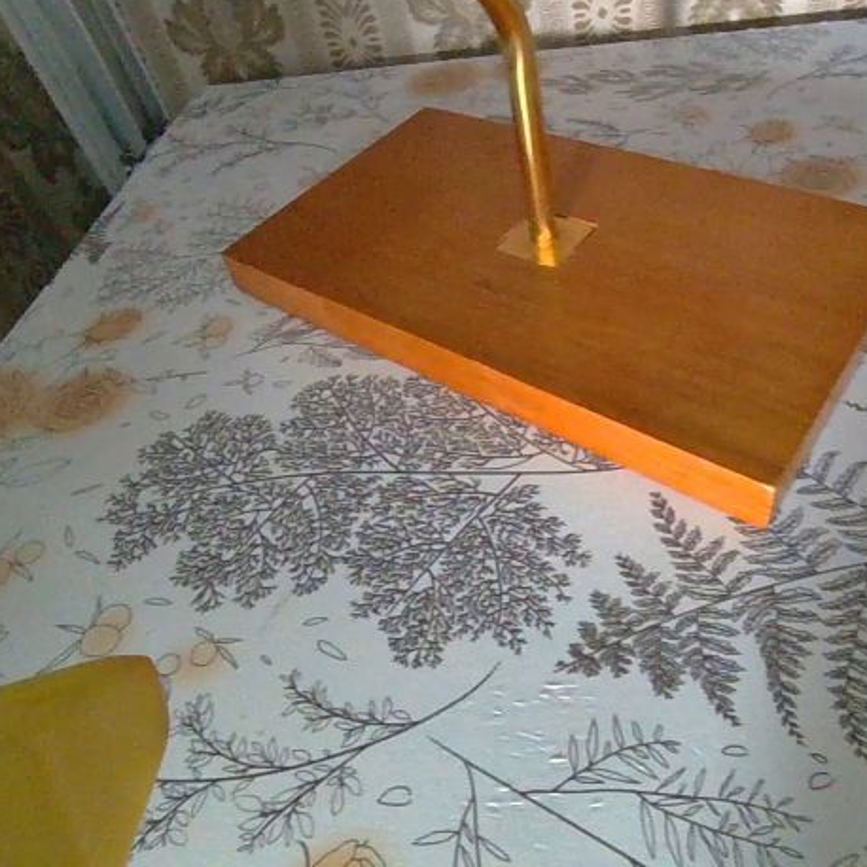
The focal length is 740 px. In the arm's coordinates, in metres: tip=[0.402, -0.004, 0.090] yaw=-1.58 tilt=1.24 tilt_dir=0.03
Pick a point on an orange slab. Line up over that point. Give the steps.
Orange slab: pixel (574, 288)
Going straight down, the gripper lands at: (575, 845)
Error right in the picture ≈ 0.011 m
Error up in the picture ≈ 0.150 m
Picture right, in the arm's axes = (cos(yaw), sin(yaw)) = (cos(-1.58), sin(-1.58)) = (-0.009, -1.000)
Picture up, in the arm's axes = (-sin(yaw), cos(yaw)) = (1.000, -0.009)
Move = error right × picture right + error up × picture up = 0.011 × (-0.009, -1.000) + 0.150 × (1.000, -0.009) = (0.150, -0.012) m
Target = tip + move = (0.402, -0.004) + (0.150, -0.012) = (0.552, -0.016) m
Length of the move = √(0.150² + (-0.012)²) = 0.150 m
Lined up already (within 0.02 m)? 0.150 ≥ 0.02, so no
